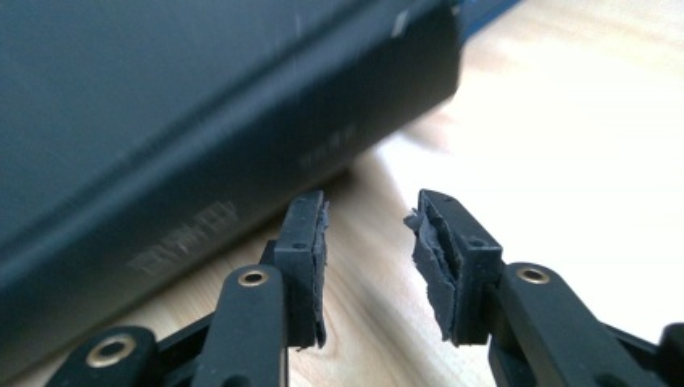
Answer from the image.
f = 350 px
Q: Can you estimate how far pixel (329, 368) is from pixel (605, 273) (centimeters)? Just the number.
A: 10.4
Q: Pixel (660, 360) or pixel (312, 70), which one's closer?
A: pixel (660, 360)
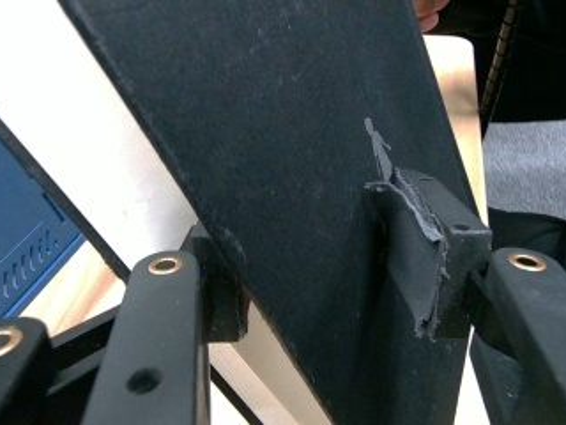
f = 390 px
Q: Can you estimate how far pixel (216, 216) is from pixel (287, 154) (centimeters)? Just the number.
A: 2.9
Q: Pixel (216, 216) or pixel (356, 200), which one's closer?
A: pixel (216, 216)
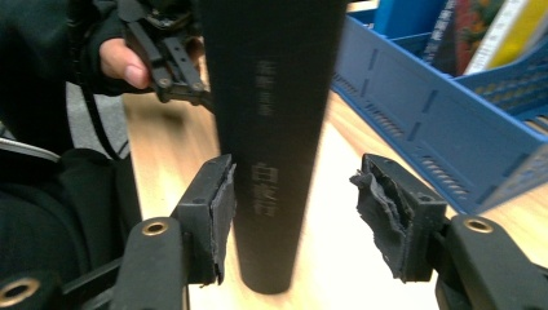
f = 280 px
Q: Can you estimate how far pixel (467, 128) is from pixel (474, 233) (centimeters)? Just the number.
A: 19.9
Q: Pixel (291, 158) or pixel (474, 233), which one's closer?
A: pixel (474, 233)
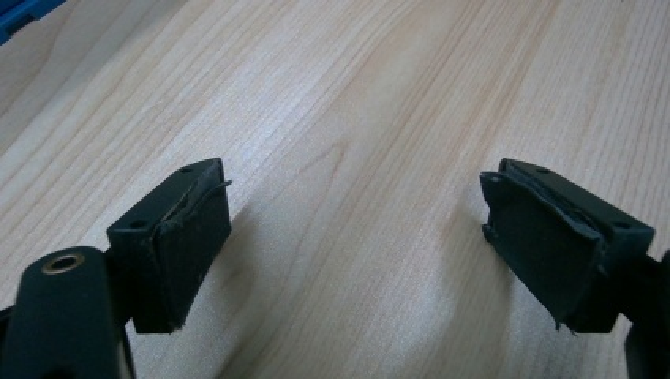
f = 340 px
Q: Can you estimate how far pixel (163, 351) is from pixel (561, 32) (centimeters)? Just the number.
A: 17.9
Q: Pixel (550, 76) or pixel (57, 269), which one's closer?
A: pixel (57, 269)
